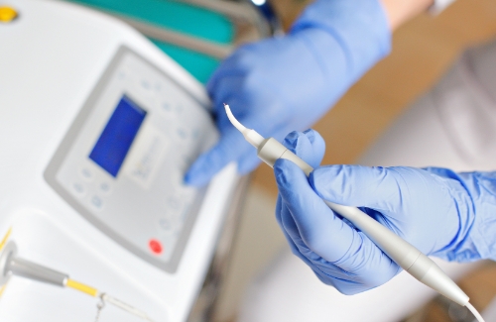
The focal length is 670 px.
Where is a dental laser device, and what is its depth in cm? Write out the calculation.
Location: (367, 225)
Edge pixels: (224, 106), (482, 320)
Size in pixels = sqrt((482 - 224)^2 + (320 - 106)^2) = 335 px
Physical size ≈ 17.8 cm
Depth = focal length * physical size / size in pixels = 670 * 17.8 / 335 = 35.6 cm
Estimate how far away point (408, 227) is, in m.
0.397
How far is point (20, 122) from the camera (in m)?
0.434
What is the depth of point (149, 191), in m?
0.487
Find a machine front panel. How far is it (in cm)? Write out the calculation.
Location: (136, 159)
Edge pixels: (128, 50), (142, 258)
Size in pixels = sqrt((142 - 128)^2 + (258 - 50)^2) = 208 px
Physical size ≈ 15.3 cm
Depth = focal length * physical size / size in pixels = 670 * 15.3 / 208 = 49.3 cm
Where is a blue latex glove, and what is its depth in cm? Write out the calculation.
Location: (387, 203)
Edge pixels: (276, 209), (494, 221)
Size in pixels = sqrt((494 - 276)^2 + (221 - 209)^2) = 218 px
Physical size ≈ 12.9 cm
Depth = focal length * physical size / size in pixels = 670 * 12.9 / 218 = 39.6 cm
